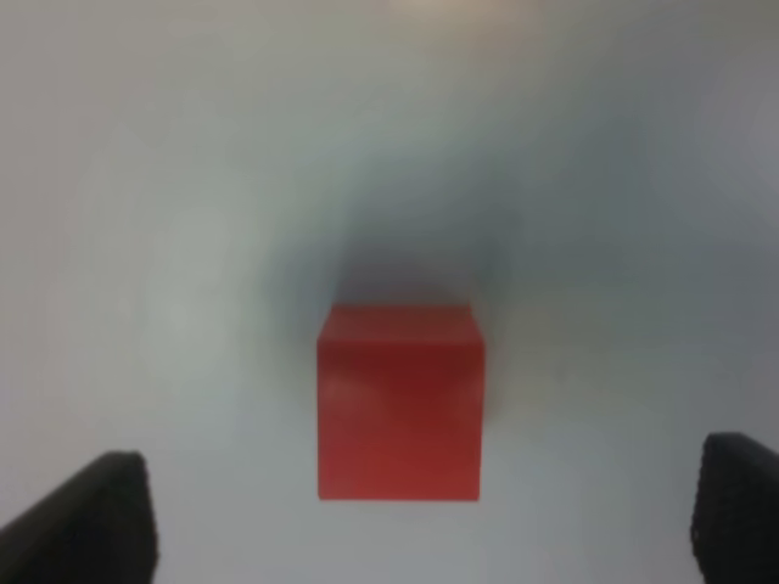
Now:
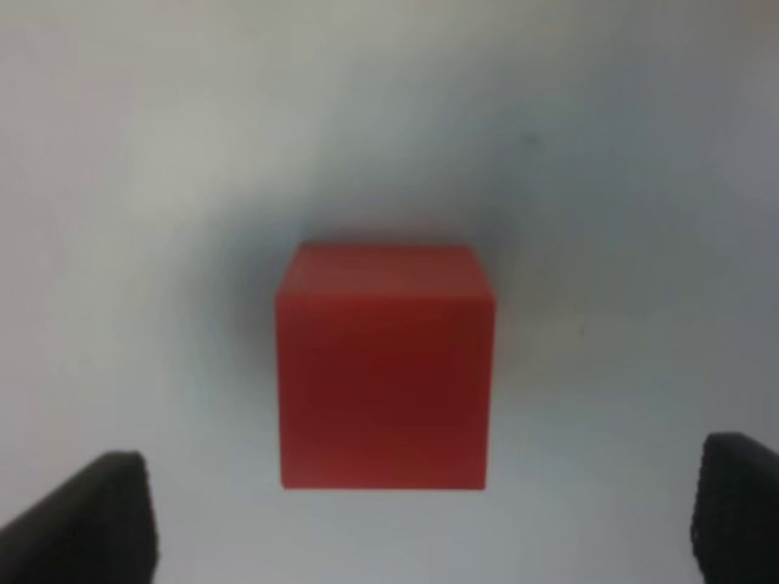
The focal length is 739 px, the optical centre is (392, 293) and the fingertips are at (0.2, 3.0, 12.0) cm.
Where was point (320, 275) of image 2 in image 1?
[350, 327]
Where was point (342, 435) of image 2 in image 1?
[366, 454]
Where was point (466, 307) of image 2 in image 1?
[464, 352]
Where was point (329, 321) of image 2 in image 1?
[357, 362]
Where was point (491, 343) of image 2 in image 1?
[482, 377]
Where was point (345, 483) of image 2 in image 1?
[367, 494]
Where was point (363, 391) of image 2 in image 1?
[383, 418]
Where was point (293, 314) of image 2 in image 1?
[330, 356]
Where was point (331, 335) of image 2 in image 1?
[359, 373]
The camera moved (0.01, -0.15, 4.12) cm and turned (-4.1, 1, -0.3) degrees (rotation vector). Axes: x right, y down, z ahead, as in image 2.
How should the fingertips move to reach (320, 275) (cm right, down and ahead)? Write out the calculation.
Match in image 1: (350, 327)
Lens distortion: small
Corrected for the turn = (350, 327) rotated by (4.1, -1, 0.3) degrees = (337, 274)
Parallax in x = 337 − 320 = 17 px
Pixels from centre = 337 − 392 = -55 px
Depth = (focal length × move right − pixels from centre × move ahead) / parallax = (739 × 0.01 − (-55) × 4.12) / 17 = (7.39 − (-226.6)) / 17 = 233.99 / 17 = 13.8 cm
Right of the camera = (x − centre x) × depth / focal length = (320 − 392) × 13.8 / 739 = -1.3 cm
Down from the camera = (y − centre y) × depth / focal length = (275 − 293) × 13.8 / 739 = -0.3 cm
From the fingertips = (right, down, depth) − fingertips = (-1.3, -0.3, 13.8) − (0.2, 3.0, 12.0) = (-1.5, -3.3, 1.8) cm
Between the fingers? no
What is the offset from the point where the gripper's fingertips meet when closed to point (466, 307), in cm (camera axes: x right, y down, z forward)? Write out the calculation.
Match in image 1: (464, 352)
Lens distortion: small, but the parallax is too slight for a reliable depth
Estimated depth ≈ 13.1 cm
Right of the camera = (x − centre x) × depth / focal length = (466 − 392) × 13.1 / 739 = 1.3 cm
Down from the camera = (y − centre y) × depth / focal length = (307 − 293) × 13.1 / 739 = 0.2 cm
From the fingertips = (right, down, depth) − fingertips = (1.3, 0.2, 13.1) − (0.2, 3.0, 12.0) = (1.1, -2.8, 1.1) cm
Between the fingers? no
